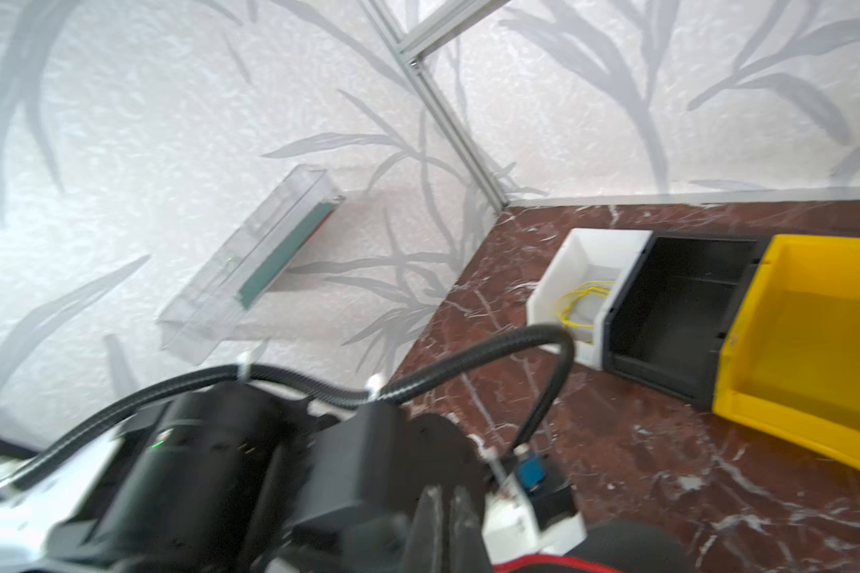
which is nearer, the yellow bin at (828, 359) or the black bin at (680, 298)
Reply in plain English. The nearer to the camera, of the yellow bin at (828, 359) and the black bin at (680, 298), is the yellow bin.
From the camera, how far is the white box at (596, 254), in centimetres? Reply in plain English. From the lens, the white box at (596, 254) is about 55.2 centimetres away.
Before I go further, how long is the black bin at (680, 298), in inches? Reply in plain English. The span of the black bin at (680, 298) along its longest direction is 7.1 inches.
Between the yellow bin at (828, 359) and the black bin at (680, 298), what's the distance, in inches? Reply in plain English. A straight line from the yellow bin at (828, 359) to the black bin at (680, 298) would be 5.9 inches long.
